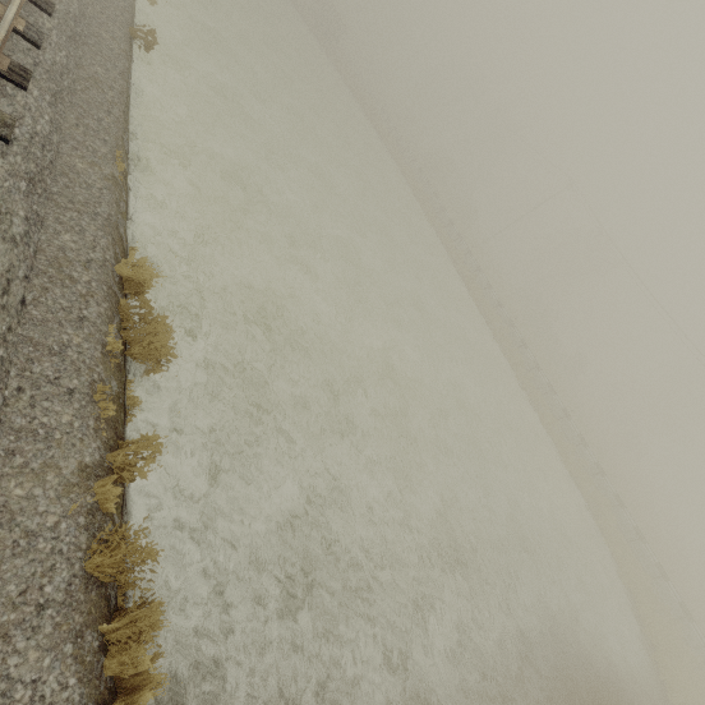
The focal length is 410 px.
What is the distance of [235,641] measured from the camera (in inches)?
200

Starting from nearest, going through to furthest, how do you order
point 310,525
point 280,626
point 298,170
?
point 280,626 → point 310,525 → point 298,170

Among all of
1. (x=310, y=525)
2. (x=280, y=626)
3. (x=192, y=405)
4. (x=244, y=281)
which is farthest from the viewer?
(x=244, y=281)

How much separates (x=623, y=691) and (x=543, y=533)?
475 cm

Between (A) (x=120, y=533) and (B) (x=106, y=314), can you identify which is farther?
(B) (x=106, y=314)

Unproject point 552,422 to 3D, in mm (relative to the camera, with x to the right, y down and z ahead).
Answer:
(12662, 4399, 26909)

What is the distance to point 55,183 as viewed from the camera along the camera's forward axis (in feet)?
17.9

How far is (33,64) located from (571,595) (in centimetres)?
2005

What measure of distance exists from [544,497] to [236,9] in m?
32.6

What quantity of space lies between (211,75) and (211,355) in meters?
13.8

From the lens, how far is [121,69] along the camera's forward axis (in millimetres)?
8485

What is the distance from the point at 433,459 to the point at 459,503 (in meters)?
1.38

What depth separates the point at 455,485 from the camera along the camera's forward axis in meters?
12.4

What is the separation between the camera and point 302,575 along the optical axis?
6.40m

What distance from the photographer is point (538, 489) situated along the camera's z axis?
1901cm

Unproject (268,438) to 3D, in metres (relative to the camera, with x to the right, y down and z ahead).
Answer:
(-1.55, 1.58, 7.49)

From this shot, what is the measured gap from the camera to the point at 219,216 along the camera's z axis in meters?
10.5

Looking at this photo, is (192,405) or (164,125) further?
(164,125)

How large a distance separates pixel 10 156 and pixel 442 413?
1340 cm

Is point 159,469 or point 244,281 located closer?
point 159,469

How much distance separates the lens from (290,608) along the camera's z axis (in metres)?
5.93
